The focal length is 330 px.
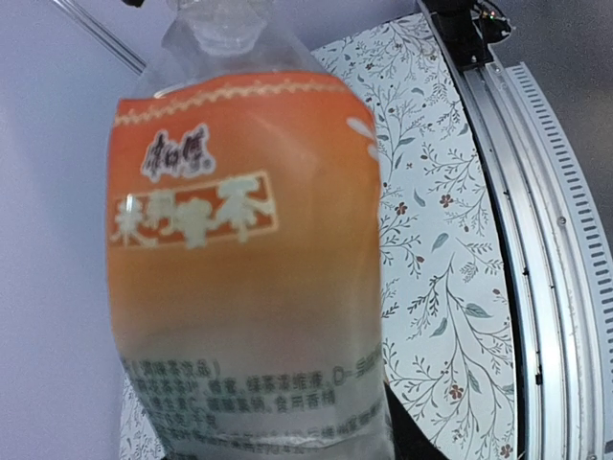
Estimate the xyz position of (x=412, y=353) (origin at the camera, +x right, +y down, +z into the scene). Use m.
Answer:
(0.126, 0.147, 0.344)

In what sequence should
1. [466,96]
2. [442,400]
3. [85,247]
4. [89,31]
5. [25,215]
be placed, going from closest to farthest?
[442,400] → [466,96] → [25,215] → [85,247] → [89,31]

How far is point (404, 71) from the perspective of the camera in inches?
20.94

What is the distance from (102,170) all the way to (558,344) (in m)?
0.889

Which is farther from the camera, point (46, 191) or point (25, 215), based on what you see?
point (46, 191)

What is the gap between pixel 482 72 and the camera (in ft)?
1.459

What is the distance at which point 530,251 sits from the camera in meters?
0.316

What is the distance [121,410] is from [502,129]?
0.878 metres

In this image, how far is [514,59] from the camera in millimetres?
419

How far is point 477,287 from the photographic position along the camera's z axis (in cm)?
33.6

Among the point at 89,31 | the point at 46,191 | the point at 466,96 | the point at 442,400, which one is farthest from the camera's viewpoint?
the point at 89,31

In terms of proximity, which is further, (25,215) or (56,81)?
(56,81)

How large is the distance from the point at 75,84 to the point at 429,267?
33.22 inches

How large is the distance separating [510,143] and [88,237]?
31.56 inches

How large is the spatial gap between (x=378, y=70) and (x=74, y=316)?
2.564ft

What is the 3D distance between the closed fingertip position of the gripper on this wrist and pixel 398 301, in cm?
31.2

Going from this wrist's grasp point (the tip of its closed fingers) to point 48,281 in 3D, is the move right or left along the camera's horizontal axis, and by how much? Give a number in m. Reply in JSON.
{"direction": "left", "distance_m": 0.506}

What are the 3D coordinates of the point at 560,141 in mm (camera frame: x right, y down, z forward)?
(348, -114, 337)

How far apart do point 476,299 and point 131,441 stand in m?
0.673

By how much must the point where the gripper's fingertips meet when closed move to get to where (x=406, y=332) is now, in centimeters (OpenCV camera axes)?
(12.1, 7.3, 26.5)

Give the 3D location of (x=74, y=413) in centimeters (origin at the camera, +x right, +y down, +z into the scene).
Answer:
(-46.2, 37.7, 46.9)

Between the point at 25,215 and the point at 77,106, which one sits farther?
the point at 77,106

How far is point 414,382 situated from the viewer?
32.8 cm

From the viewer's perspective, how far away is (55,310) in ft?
1.655

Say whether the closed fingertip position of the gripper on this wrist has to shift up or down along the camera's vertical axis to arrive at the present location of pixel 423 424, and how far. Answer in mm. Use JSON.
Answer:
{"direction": "down", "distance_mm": 168}

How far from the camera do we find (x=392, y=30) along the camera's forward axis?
1.979 feet

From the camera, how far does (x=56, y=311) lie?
50.5cm
